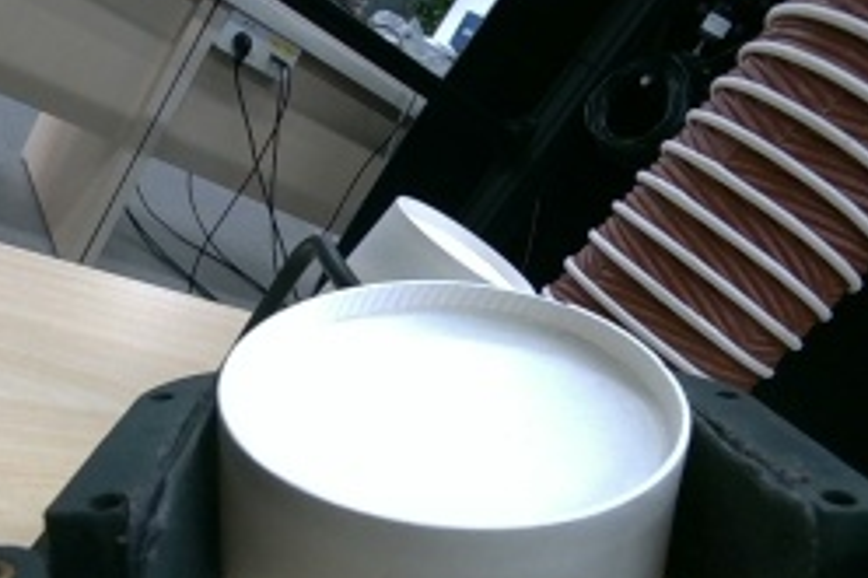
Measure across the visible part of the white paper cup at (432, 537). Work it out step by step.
Physical span ≈ 4.9 cm
Edges: (225, 537), (666, 537)
Span in pixels = 666 - 225 = 441 px
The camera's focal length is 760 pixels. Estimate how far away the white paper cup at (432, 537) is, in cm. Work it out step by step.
Depth = focal length * physical span / span in pixels = 760 * 4.9 / 441 = 8.4 cm
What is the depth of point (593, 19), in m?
1.343
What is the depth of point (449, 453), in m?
0.084
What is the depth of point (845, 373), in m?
1.074
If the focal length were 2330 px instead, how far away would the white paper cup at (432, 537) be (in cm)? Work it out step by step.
Depth = focal length * physical span / span in pixels = 2330 * 4.9 / 441 = 25.9 cm
